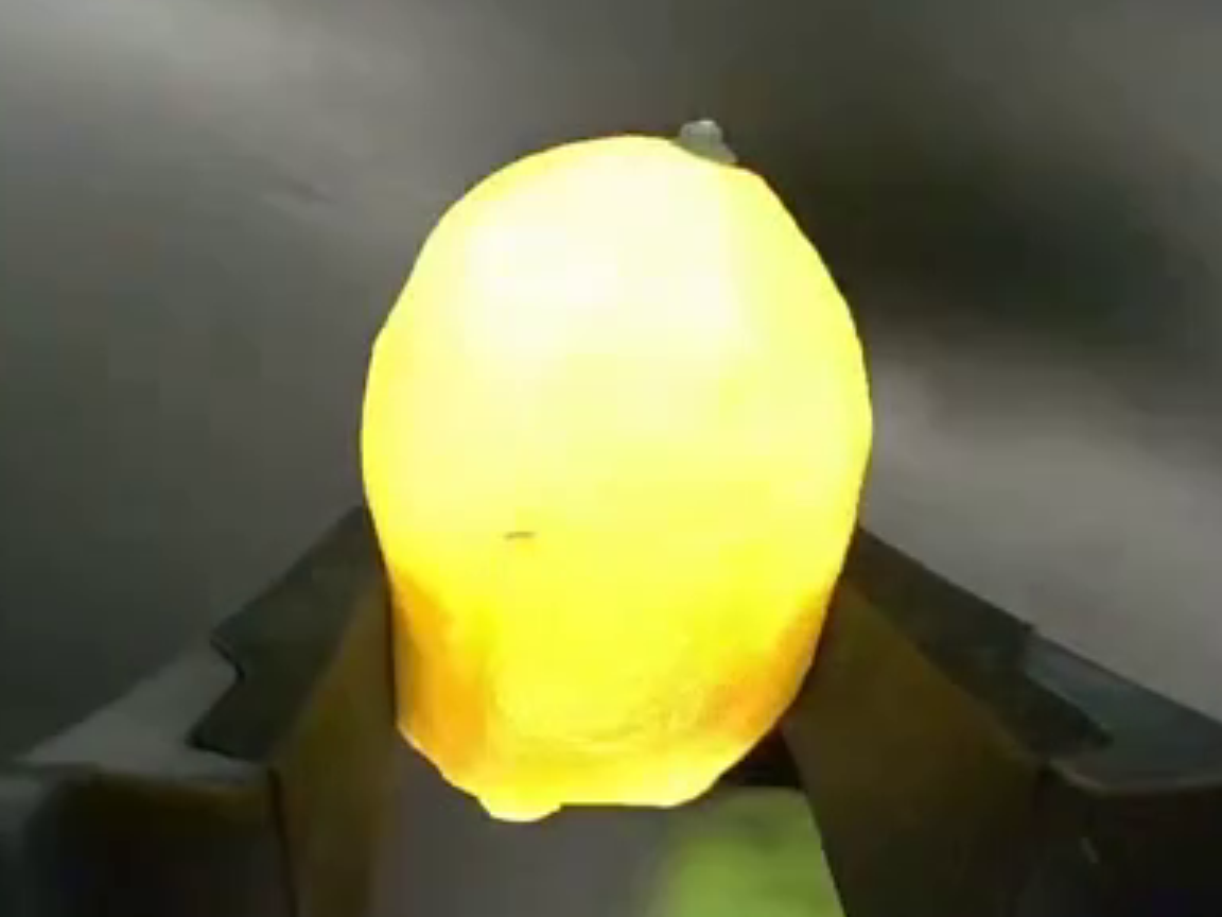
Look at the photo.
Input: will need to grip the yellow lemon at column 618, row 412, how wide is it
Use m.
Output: 0.045 m
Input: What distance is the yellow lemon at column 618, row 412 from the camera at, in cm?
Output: It's about 8.4 cm away.
